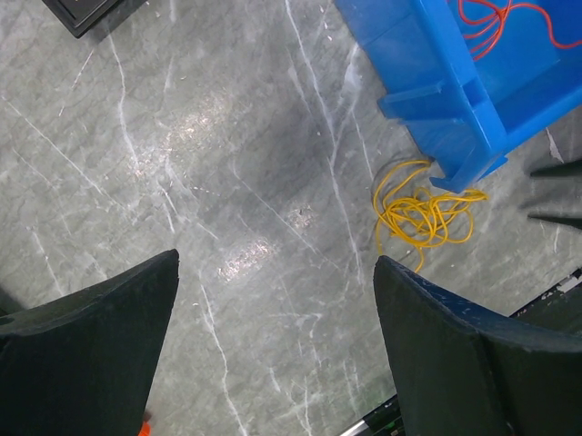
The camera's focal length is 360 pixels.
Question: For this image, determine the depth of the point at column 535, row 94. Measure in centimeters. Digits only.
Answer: 25.1

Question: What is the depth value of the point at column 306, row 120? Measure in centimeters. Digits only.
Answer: 26.6

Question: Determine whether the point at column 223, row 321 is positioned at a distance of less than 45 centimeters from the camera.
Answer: Yep

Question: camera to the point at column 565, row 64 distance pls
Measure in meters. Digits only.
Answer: 0.260

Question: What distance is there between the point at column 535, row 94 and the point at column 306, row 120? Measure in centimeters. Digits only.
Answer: 16.5

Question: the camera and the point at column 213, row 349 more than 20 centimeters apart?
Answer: Yep

